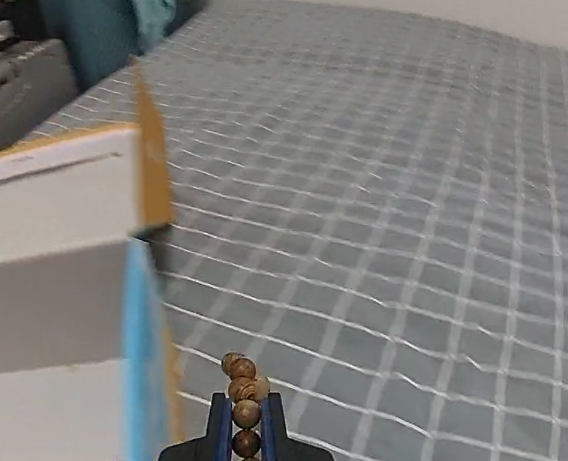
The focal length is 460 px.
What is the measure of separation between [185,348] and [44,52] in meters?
0.78

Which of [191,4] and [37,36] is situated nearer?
[37,36]

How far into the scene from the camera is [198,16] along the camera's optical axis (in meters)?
1.15

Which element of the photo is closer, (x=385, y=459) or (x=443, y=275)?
(x=385, y=459)

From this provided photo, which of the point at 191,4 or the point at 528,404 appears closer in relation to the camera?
the point at 528,404

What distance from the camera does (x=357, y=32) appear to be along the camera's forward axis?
0.97 metres

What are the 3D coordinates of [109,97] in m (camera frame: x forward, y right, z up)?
(0.851, -0.340, 0.274)

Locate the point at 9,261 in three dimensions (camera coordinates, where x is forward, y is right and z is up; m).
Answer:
(0.272, -0.184, -0.016)

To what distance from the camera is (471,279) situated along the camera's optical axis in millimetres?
423

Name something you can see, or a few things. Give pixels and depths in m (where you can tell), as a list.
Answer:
- grey checked bedspread (464, 228): 0.489 m
- brown wooden bead bracelet (246, 445)

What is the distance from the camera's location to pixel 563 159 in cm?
62.0

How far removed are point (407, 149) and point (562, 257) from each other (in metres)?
0.27

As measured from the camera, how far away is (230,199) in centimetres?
54.2

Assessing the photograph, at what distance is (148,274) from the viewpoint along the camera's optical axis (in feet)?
0.93

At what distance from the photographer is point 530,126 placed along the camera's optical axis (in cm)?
70.1

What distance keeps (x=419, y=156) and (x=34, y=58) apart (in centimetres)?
75.2

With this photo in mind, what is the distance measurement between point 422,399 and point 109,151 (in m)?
0.41

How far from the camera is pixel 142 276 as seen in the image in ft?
0.87
